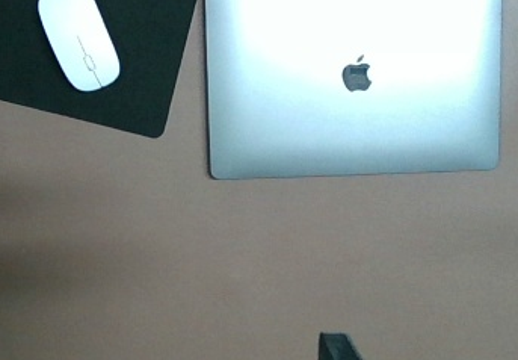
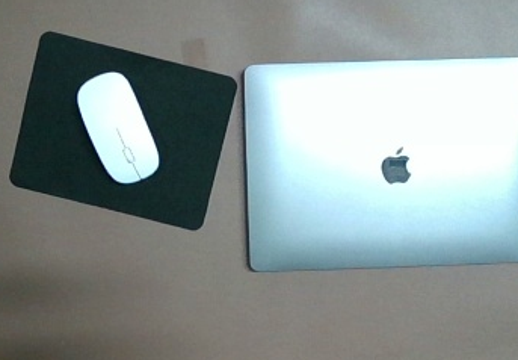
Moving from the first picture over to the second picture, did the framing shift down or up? up
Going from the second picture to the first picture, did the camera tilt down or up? down
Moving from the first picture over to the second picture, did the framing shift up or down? up
